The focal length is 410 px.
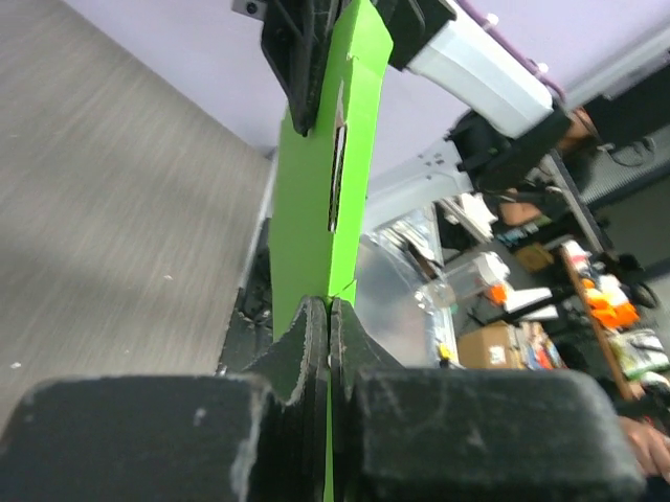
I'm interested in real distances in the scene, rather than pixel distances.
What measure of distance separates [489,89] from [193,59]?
554 mm

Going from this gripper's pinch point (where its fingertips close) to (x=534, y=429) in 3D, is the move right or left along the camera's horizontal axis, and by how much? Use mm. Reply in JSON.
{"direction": "right", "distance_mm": 18}

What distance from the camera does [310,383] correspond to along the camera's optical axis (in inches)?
2.83

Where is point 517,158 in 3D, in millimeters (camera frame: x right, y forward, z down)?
(199, 447, -104)

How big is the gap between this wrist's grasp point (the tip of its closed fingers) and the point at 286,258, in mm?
53

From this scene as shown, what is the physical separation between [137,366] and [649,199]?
495.1 centimetres

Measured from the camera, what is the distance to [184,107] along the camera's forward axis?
2.291ft

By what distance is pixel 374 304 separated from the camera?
0.835 meters

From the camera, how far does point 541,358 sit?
2.443 metres

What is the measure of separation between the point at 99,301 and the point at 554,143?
0.518 meters

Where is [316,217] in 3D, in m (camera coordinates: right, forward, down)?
(-0.007, 0.151, -0.013)

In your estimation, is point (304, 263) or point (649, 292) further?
point (649, 292)

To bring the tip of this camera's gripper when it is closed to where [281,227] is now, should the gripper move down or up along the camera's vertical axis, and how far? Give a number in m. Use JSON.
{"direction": "up", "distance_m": 0.032}

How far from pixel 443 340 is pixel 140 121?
2.476ft

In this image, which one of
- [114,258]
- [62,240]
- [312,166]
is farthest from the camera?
[114,258]

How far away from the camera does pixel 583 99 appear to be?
27.87 inches

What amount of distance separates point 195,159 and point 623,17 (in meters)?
0.701

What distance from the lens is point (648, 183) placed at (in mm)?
3983

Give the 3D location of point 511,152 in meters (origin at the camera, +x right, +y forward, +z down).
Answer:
(0.190, 0.443, -0.109)

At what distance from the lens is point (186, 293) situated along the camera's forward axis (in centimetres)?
53.0

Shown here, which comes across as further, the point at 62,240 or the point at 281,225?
the point at 62,240

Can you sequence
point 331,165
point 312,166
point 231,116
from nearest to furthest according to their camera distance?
point 331,165 < point 312,166 < point 231,116

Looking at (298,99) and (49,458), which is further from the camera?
(298,99)

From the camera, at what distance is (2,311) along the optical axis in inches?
14.84

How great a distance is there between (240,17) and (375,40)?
0.642 m

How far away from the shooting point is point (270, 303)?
60.8cm

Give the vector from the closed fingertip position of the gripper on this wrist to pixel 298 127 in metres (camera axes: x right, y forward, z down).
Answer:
(-0.012, 0.016, -0.069)
